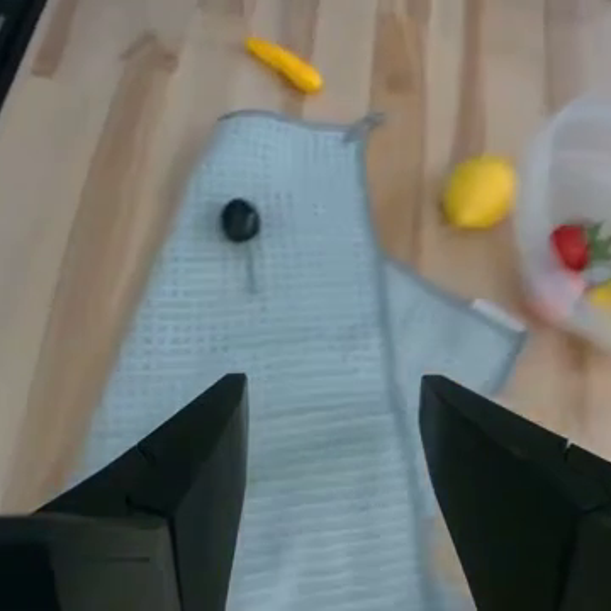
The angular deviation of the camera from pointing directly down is 23 deg.
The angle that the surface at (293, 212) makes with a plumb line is 87 deg.
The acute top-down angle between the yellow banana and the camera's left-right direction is 37 deg.
